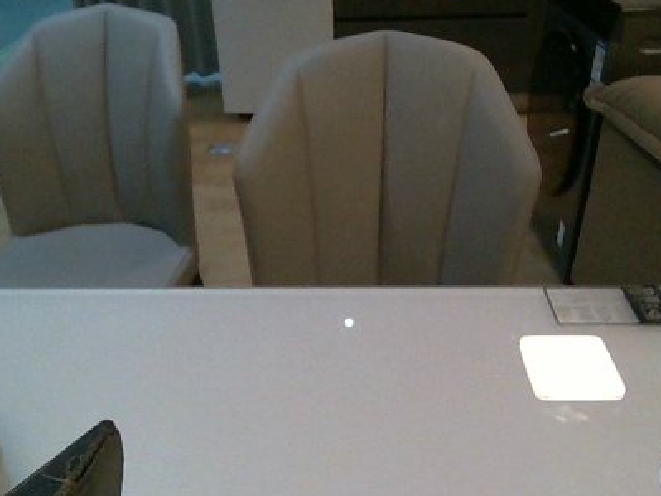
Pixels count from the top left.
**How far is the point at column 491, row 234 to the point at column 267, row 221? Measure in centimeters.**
I get 35.4 centimeters.

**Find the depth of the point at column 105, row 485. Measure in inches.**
That's 3.5 inches.

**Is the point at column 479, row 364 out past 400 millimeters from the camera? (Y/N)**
Y

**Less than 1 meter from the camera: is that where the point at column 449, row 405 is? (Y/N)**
Y

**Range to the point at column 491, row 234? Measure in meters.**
1.049 meters.

